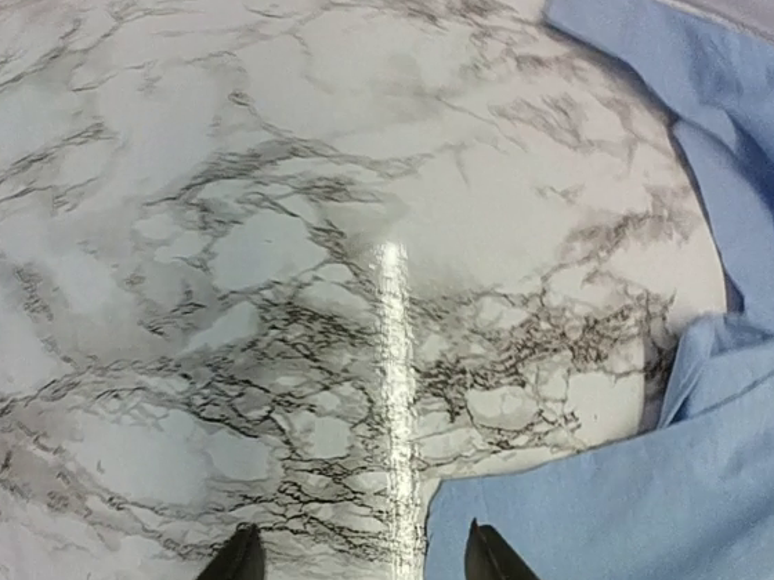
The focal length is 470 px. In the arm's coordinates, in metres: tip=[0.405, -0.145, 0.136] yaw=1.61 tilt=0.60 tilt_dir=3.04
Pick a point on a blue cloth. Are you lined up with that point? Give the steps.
Blue cloth: pixel (661, 530)
Going straight down, the gripper lands at: (341, 460)
Gap right in the image ~ 0.190 m
Gap up in the image ~ -0.063 m
Image right, in the arm's axes = (cos(yaw), sin(yaw)) = (cos(1.61), sin(1.61)) = (-0.039, 0.999)
Image up, in the arm's axes = (-sin(yaw), cos(yaw)) = (-0.999, -0.039)
Move = gap right * image right + gap up * image up = 0.190 * (-0.039, 0.999) + (-0.063) * (-0.999, -0.039) = (0.056, 0.192) m
Goal = tip + move = (0.405, -0.145) + (0.056, 0.192) = (0.461, 0.047) m
Distance to move = sqrt(0.056**2 + 0.192**2) = 0.200 m
Lined up (within 0.02 m)? 0.200 >= 0.02, so no
